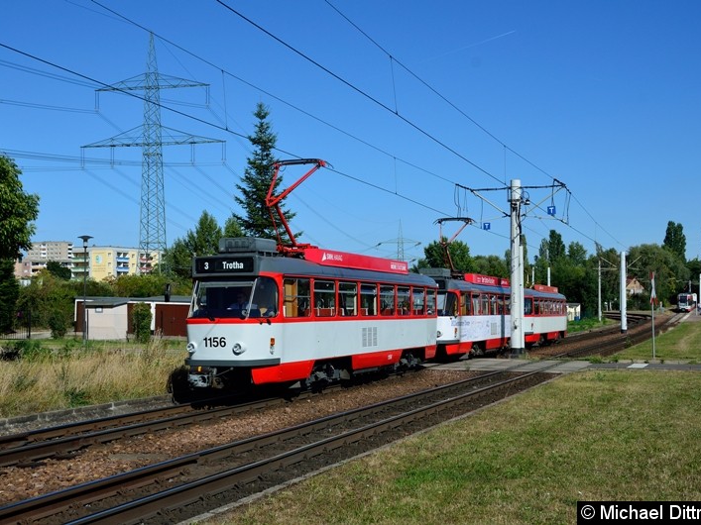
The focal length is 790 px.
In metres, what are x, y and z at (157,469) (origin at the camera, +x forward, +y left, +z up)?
(9.80, 2.43, -2.59)

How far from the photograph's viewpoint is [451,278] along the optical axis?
29487 millimetres

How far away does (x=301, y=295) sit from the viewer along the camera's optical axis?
690 inches

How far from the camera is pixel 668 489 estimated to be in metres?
8.54

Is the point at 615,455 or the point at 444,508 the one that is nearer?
the point at 444,508

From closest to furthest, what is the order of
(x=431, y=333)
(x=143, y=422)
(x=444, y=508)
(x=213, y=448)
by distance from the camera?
(x=444, y=508)
(x=213, y=448)
(x=143, y=422)
(x=431, y=333)

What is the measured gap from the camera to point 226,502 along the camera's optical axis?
884cm

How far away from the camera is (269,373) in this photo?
1640 cm

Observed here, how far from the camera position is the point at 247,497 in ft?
29.0

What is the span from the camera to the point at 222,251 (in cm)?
1752

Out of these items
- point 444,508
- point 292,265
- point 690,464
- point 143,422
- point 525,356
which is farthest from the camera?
point 525,356

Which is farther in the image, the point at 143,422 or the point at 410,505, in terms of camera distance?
the point at 143,422

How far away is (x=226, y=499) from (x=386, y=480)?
190cm

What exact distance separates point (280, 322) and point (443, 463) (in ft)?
22.4

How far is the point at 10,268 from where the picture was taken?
6213 centimetres

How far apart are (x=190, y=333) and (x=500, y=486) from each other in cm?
923

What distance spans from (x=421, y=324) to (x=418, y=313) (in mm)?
402

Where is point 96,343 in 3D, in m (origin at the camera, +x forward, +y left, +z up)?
(34.90, 11.36, -3.62)

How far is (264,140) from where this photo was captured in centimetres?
6326

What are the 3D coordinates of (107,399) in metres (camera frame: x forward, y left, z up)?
(17.04, 5.31, -3.00)

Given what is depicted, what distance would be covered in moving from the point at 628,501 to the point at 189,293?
58317mm

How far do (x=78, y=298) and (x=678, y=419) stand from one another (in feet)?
176

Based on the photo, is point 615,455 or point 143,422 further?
point 143,422
